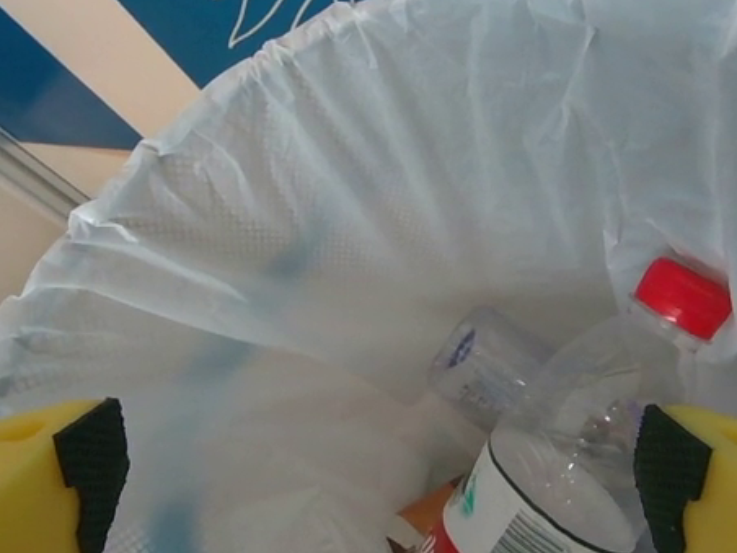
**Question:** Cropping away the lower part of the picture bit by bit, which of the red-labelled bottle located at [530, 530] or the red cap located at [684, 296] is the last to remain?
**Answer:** the red cap

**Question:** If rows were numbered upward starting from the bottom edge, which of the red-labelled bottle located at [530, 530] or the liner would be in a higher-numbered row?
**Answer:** the liner

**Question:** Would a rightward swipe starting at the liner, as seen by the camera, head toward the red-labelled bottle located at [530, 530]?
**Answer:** yes

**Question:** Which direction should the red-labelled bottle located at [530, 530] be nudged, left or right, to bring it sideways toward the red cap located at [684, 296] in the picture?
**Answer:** right

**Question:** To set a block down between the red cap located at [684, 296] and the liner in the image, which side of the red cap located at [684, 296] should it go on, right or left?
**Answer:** left

